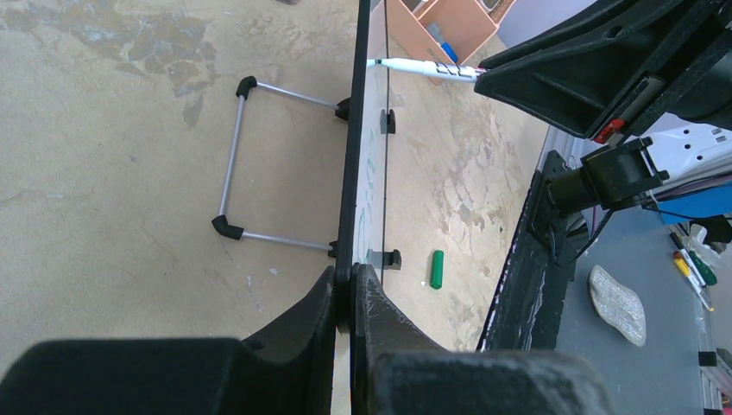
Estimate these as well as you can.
If the end effector travels 0.3 metres straight along where it's pointed, does it stop short of the white marker seen at x=435, y=69? Answer yes or no.
No.

Which way should the end effector shift to line up with the white marker seen at x=435, y=69, left or right? Tell me briefly.
Right for the white marker seen at x=435, y=69.

